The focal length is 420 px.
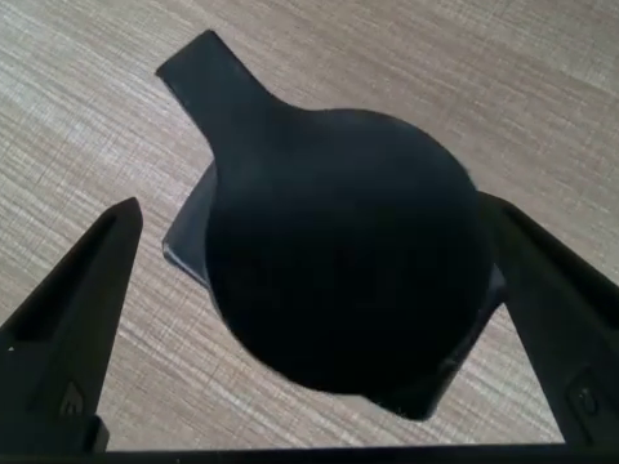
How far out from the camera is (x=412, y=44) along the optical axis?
19.6 centimetres

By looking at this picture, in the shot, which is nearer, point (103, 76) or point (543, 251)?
point (543, 251)

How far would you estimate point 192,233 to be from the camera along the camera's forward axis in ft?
0.28

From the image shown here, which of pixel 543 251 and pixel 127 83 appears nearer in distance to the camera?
pixel 543 251

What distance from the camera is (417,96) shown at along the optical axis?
193mm

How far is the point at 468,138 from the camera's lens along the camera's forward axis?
0.19 m

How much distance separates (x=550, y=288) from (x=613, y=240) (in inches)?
4.62

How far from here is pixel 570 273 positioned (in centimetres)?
9.7

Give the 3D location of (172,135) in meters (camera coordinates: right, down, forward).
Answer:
(-0.064, -0.045, 0.191)

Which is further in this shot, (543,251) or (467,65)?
(467,65)

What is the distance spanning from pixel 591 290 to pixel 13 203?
221 mm

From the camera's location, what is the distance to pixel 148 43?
0.20 meters

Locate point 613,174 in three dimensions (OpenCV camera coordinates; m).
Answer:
(0.128, -0.024, 0.190)

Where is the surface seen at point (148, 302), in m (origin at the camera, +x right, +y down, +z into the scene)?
(-0.071, 0.031, 0.181)

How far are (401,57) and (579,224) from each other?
10.5cm

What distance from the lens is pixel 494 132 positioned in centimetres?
19.1

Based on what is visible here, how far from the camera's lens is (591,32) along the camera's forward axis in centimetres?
19.8

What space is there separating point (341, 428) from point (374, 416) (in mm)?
14

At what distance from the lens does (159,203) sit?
187mm

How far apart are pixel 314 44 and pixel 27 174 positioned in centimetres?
14.9

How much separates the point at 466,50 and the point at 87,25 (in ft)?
0.59
